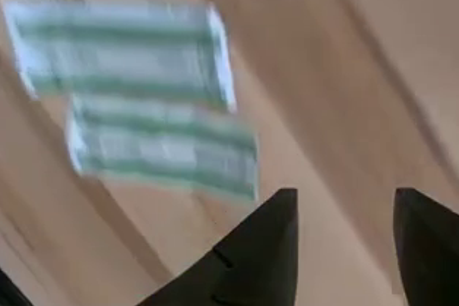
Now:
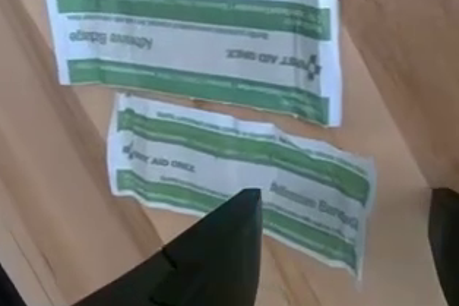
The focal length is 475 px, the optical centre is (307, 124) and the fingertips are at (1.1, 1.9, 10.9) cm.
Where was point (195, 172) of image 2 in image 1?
[137, 150]
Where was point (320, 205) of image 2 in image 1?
[228, 162]
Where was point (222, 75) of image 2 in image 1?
[152, 80]
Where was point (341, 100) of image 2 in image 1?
[235, 95]
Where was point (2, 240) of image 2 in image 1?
out of view
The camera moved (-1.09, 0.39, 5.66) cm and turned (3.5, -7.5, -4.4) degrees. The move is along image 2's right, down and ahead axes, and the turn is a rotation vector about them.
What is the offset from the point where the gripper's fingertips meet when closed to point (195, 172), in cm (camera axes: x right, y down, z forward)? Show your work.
In image 1: (137, 150)
Lens distortion: small
Corrected for the turn = (137, 150) rotated by (-3.5, 7.5, 4.4) degrees = (201, 167)
Shift in x = 201 − 195 = 6 px, too small to triangulate
Depth by eye ≈ 13.6 cm
Right of the camera = (x − centre x) × depth / focal length = (195 − 307) × 13.6 / 475 = -3.2 cm
Down from the camera = (y − centre y) × depth / focal length = (172 − 124) × 13.6 / 475 = 1.4 cm
Offset = (right, down, depth) − fingertips = (-3.2, 1.4, 13.6) − (1.1, 1.9, 10.9) = (-4.3, -0.5, 2.7) cm
If I closed now, would that point be between the fingertips? no
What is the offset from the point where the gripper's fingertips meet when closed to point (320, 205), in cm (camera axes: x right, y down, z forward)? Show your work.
In image 1: (228, 162)
Lens distortion: small
Corrected for the turn = (228, 162) rotated by (-3.5, 7.5, 4.4) degrees = (287, 187)
Shift in x = 287 − 320 = -33 px
Pixels from centre = 287 − 307 = -20 px
Depth = (focal length × move right − pixels from centre × move ahead) / shift = (475 × (-1.09) − (-20) × 5.66) / (-33) = (-517.75 − (-113.2)) / (-33) = -404.55 / (-33) = 12.3 cm
Right of the camera = (x − centre x) × depth / focal length = (320 − 307) × 12.3 / 475 = 0.3 cm
Down from the camera = (y − centre y) × depth / focal length = (205 − 124) × 12.3 / 475 = 2.1 cm
Offset = (right, down, depth) − fingertips = (0.3, 2.1, 12.3) − (1.1, 1.9, 10.9) = (-0.8, 0.2, 1.4) cm
If I closed now, would that point be between the fingertips? maybe
